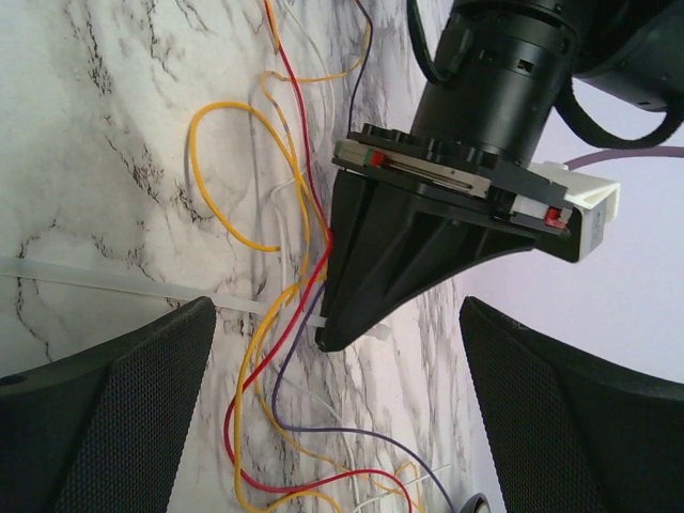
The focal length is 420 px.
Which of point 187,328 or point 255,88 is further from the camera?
point 255,88

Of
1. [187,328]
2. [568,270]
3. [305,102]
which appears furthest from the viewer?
[568,270]

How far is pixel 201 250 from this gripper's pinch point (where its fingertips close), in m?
0.054

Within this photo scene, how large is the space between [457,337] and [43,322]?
48.1 centimetres

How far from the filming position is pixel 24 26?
0.109 m

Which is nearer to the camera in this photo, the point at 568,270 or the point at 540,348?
the point at 540,348

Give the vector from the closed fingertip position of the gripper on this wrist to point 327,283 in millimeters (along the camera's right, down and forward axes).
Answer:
(-2, -7, 42)

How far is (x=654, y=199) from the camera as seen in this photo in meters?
0.554

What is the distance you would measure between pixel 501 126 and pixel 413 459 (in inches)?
11.23

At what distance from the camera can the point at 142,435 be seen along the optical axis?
9.8 centimetres

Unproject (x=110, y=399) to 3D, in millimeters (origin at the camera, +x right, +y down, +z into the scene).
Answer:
(-47, 29, 85)

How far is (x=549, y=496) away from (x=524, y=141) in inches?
5.33

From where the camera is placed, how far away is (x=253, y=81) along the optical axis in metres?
0.195

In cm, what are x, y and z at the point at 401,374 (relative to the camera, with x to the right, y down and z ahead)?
(4.6, 9.3, 33.8)

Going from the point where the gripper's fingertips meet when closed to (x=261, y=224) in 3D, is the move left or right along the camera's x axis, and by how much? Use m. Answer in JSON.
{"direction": "left", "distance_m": 0.032}

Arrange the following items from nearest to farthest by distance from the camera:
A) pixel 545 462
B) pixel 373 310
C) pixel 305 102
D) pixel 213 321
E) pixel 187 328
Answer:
pixel 545 462 < pixel 187 328 < pixel 213 321 < pixel 373 310 < pixel 305 102

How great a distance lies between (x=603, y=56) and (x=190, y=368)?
210 mm

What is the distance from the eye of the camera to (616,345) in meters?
0.578

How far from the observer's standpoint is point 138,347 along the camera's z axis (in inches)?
3.82

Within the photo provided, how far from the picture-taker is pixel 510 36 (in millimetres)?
162

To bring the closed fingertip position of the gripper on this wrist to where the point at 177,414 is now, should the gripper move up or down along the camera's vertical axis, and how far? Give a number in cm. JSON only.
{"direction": "down", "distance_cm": 2.6}

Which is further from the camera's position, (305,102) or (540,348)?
(305,102)

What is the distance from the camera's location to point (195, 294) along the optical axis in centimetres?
15.4

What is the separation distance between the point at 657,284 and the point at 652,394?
61.5 centimetres

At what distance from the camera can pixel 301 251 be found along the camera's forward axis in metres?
0.221

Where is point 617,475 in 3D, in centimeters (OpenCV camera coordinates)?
(4.4, 3.5, 6.8)

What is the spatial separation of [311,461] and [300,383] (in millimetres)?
42
